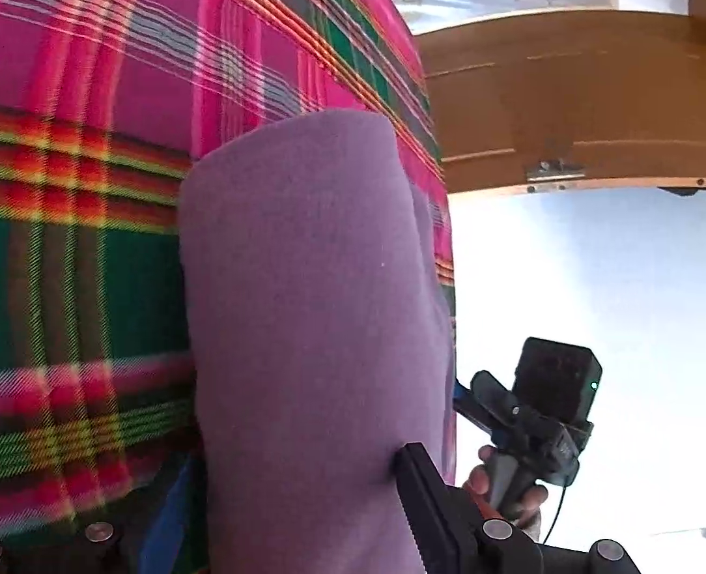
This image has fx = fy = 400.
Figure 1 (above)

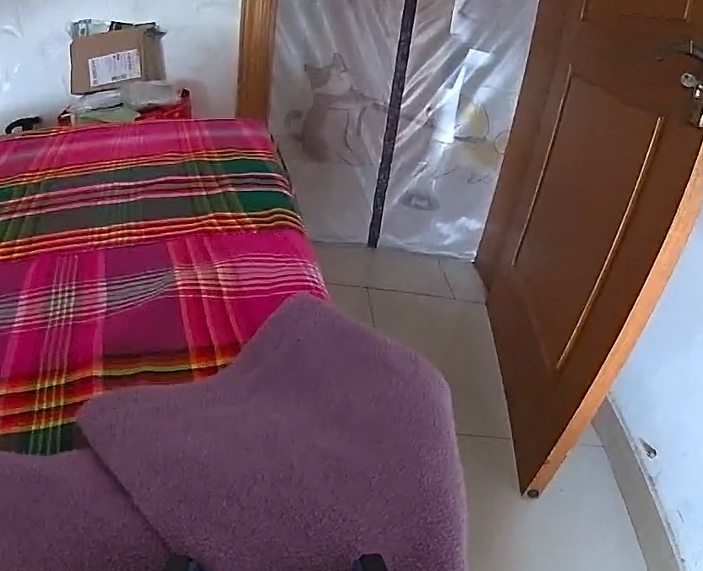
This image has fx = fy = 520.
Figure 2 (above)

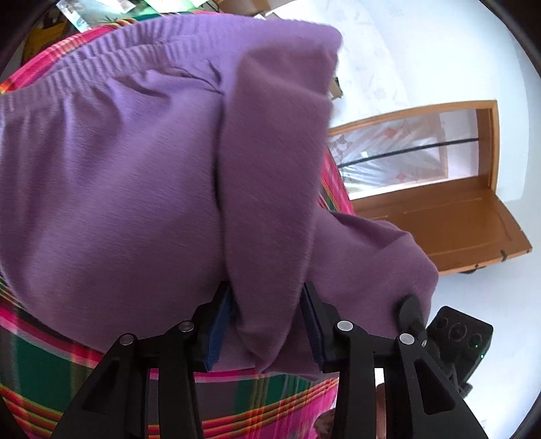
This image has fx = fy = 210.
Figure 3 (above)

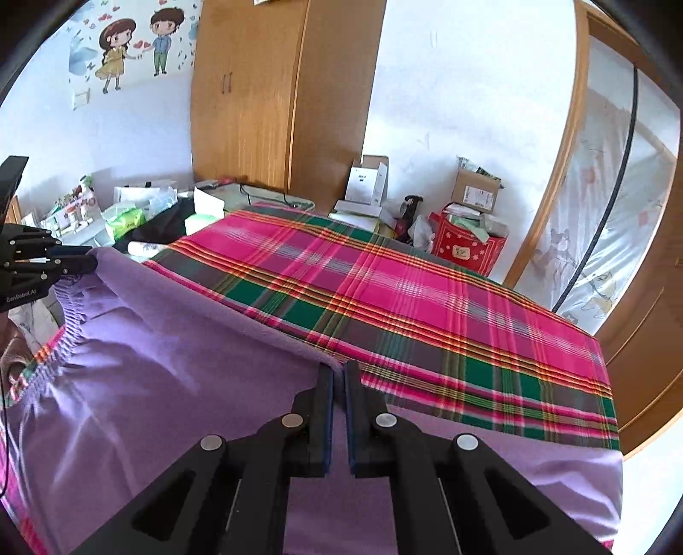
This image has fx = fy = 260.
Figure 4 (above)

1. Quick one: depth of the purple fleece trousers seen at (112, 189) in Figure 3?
7.5 cm
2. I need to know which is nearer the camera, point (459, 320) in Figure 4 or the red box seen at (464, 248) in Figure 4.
point (459, 320) in Figure 4
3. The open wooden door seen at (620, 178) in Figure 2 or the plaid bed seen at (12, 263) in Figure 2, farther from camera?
the open wooden door
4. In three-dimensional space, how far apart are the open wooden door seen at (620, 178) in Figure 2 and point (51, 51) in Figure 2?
138.7 cm
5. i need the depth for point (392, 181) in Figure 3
174.0 cm
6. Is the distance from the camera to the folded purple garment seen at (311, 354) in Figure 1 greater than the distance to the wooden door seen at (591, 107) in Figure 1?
nope
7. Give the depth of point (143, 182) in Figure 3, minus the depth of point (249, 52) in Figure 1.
-8.7 cm
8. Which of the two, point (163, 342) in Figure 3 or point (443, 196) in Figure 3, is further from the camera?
point (443, 196) in Figure 3
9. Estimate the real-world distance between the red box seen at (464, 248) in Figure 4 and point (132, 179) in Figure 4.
170.6 cm
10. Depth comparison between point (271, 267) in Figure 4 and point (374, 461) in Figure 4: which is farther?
point (271, 267) in Figure 4
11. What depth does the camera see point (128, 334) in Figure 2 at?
20.0 cm
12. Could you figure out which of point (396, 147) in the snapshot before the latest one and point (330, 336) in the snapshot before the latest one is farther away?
point (396, 147) in the snapshot before the latest one
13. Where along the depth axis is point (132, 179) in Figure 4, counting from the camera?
98.4 cm
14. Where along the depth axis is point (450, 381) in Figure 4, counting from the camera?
24.0 cm
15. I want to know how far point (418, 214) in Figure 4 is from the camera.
127.4 cm
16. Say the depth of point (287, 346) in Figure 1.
10.8 cm
